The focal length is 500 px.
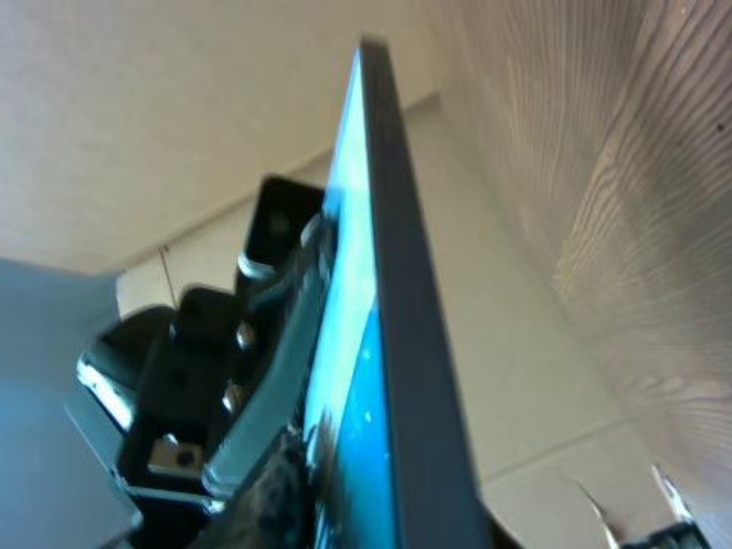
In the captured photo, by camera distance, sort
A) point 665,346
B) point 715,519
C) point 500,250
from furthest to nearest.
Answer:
1. point 500,250
2. point 715,519
3. point 665,346

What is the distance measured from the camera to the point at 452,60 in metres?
0.578

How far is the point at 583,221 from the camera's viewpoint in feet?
1.393

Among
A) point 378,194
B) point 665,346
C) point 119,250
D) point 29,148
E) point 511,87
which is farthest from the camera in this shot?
point 119,250

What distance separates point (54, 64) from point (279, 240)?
47.5 cm

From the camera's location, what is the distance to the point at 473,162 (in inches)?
32.88

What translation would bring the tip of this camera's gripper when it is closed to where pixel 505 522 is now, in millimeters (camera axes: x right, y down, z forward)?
(213, 345, 657)

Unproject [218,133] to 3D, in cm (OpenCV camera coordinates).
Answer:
(-21.1, -20.3, 71.3)

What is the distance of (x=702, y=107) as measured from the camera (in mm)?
195

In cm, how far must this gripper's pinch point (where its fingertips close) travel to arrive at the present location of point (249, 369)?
7.6

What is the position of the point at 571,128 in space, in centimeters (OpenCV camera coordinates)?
(14.2, -10.1, 33.9)

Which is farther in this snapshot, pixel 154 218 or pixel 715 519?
pixel 154 218

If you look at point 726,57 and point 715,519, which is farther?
point 715,519

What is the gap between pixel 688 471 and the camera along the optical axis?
53.4 cm

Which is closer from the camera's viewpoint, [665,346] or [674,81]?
[674,81]

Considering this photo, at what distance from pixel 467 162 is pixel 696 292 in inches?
23.32

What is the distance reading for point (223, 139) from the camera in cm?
72.7

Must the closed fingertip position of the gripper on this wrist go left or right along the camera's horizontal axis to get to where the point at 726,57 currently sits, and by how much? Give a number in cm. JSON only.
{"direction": "right", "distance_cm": 12.5}

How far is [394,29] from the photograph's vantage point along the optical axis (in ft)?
2.152

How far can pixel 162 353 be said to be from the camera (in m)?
0.177

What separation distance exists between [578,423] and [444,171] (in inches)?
17.88

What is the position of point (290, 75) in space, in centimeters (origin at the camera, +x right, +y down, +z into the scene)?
(-10.0, -26.6, 66.1)

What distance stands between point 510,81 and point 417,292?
40.1cm

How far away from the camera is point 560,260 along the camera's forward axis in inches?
23.44

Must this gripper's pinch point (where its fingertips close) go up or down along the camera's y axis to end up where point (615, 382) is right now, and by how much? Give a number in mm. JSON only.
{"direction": "down", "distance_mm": 114}

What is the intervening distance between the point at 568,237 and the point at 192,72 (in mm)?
474
